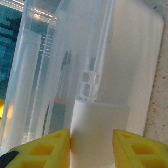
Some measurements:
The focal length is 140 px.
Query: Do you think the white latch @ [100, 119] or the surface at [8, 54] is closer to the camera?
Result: The white latch @ [100, 119] is the nearer one.
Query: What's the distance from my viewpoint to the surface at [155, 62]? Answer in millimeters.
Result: About 132 mm.
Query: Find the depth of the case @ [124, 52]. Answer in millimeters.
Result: 107 mm, roughly.
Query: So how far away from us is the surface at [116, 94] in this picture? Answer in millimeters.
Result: I'd estimate 107 mm.
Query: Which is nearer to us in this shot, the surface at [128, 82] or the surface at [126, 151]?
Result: The surface at [126, 151] is closer to the camera.
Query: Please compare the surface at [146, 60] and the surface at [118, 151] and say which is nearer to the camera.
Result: The surface at [118, 151], I think.
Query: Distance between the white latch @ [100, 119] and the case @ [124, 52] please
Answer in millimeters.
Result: I'd say 55 mm.
